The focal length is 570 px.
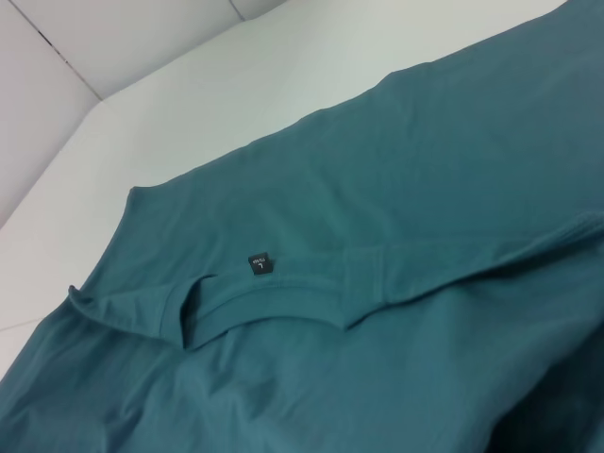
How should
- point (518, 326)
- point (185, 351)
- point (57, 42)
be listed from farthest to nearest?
point (57, 42), point (185, 351), point (518, 326)

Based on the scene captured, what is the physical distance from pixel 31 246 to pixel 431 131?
600mm

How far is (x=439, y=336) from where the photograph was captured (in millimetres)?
302

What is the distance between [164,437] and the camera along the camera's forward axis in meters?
0.37

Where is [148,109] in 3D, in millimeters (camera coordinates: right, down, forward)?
(-259, -197, 938)

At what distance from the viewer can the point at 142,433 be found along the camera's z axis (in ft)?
1.28

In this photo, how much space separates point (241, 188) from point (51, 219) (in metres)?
0.41

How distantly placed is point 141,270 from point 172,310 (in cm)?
9.9

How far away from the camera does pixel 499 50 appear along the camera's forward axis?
18.44 inches

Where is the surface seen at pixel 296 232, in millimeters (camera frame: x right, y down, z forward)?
(-8, 2, 451)

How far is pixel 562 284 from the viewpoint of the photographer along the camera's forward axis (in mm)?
286

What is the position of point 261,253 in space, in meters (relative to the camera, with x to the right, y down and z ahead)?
(-0.037, 0.019, 0.459)

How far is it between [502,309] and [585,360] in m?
0.05

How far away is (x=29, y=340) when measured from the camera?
59.0cm

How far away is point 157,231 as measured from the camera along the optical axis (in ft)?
1.96

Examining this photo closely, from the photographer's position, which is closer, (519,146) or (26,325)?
(519,146)

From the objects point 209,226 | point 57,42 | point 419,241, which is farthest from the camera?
point 57,42

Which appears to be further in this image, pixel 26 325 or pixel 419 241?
pixel 26 325

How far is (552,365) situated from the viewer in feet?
0.85

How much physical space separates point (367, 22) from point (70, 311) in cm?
45.6

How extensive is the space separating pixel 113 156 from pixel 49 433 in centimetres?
50.7

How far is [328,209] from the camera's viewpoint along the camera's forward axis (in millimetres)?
448
